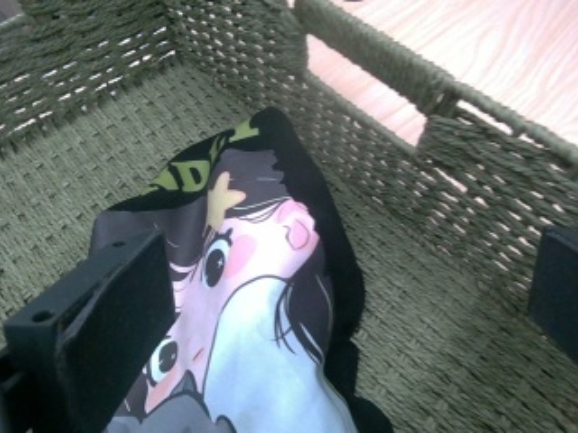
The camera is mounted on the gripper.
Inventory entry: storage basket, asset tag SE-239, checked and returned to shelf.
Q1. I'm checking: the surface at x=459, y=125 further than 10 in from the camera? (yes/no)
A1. no

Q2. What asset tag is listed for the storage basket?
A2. SE-239

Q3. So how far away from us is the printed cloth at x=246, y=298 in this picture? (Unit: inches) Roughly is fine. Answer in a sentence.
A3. The picture puts the printed cloth at x=246, y=298 at a depth of 6 in.

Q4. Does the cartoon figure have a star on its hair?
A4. Yes, there is a yellowish star on its hair.

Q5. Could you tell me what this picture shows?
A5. A black cloth printed with a big-eyed cartoon character lies in a woven green basket, with dark gripper fingers at the left and right edges.

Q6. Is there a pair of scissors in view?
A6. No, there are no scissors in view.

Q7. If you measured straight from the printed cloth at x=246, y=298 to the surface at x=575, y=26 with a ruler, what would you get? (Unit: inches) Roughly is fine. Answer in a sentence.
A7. The distance from the printed cloth at x=246, y=298 to the surface at x=575, y=26 is 18 in.

